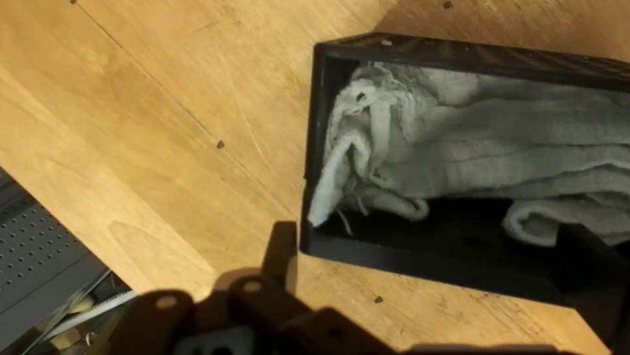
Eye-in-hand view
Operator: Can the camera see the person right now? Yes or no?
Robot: no
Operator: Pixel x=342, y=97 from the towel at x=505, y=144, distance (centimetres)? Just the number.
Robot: 7.0
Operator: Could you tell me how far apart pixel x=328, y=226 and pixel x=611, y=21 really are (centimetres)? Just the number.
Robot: 19.5
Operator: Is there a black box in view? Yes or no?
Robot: yes
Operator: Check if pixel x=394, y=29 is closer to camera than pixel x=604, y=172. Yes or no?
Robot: no
